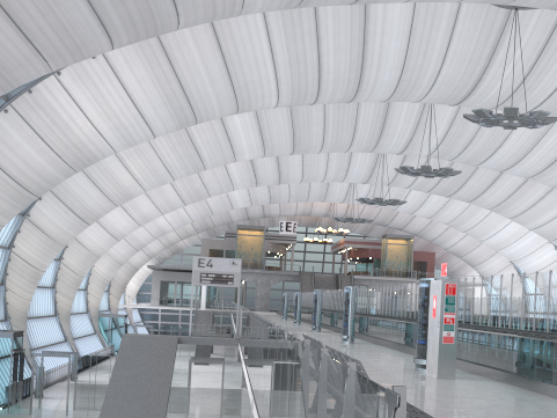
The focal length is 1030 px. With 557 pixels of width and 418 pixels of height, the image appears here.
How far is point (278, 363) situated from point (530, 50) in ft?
134

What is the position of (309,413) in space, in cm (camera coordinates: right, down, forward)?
(14, 94, 467)

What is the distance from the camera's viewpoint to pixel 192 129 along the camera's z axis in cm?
6374

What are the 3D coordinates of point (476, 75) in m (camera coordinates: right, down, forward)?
(9.33, -6.29, 48.33)

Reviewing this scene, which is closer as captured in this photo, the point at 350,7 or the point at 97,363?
the point at 350,7

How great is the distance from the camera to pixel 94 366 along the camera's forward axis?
52704mm

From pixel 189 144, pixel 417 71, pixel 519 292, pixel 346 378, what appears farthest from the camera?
pixel 189 144

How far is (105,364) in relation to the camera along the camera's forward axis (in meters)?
52.8

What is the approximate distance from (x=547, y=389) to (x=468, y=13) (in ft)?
102

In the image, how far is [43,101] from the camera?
147ft

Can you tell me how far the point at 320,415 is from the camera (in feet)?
13.7

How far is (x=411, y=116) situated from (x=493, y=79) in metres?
16.0

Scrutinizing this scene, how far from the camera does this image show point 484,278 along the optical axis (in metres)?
26.5

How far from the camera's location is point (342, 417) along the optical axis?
3390 millimetres

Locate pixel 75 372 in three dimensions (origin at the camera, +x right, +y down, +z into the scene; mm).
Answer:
(-10112, 8238, 52627)

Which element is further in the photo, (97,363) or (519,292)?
(97,363)

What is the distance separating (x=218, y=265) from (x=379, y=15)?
620 inches

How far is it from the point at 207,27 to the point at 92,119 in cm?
698

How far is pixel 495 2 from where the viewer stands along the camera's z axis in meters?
36.5

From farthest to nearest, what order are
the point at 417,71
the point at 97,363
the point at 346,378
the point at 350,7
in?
the point at 97,363 > the point at 417,71 > the point at 350,7 > the point at 346,378

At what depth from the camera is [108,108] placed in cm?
4657

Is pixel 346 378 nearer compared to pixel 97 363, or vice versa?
pixel 346 378

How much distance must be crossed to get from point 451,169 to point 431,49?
13.8 meters
